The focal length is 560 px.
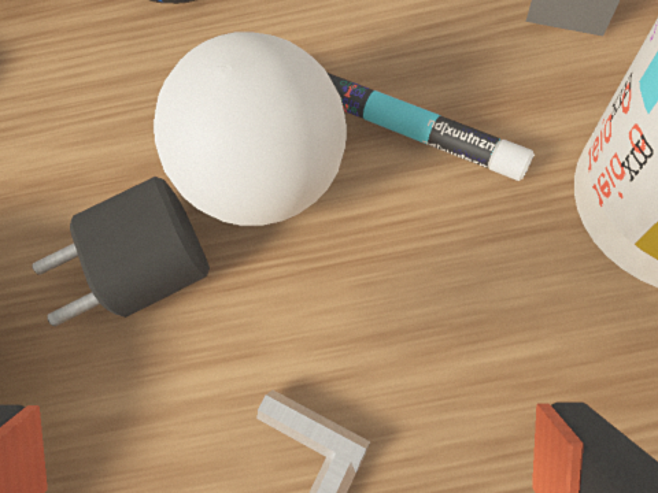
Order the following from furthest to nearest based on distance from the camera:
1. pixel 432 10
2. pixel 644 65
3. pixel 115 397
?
pixel 432 10
pixel 115 397
pixel 644 65

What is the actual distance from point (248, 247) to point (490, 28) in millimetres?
123

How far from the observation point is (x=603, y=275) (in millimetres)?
169

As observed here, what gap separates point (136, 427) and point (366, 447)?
7.0 centimetres

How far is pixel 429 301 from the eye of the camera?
0.172 m

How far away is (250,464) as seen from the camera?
0.160 meters

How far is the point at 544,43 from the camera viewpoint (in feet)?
0.670

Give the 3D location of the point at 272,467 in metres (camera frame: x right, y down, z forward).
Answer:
(-0.016, 0.063, 0.159)

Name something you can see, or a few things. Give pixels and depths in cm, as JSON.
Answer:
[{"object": "ball", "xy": [250, 129], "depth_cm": 14.1}, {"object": "charger", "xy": [130, 251], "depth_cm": 16.3}, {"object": "pen", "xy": [433, 129], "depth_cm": 18.4}]

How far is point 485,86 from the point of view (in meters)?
0.200

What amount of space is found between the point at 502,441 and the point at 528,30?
0.147 metres

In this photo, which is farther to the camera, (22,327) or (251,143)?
(22,327)

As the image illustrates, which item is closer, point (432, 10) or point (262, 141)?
point (262, 141)

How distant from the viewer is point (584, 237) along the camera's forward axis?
0.174 m

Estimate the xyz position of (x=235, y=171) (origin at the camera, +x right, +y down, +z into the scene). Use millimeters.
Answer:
(-24, -19, 145)

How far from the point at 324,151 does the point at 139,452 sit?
4.07 inches

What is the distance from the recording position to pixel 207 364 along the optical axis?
0.172 m

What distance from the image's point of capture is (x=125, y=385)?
0.173 metres
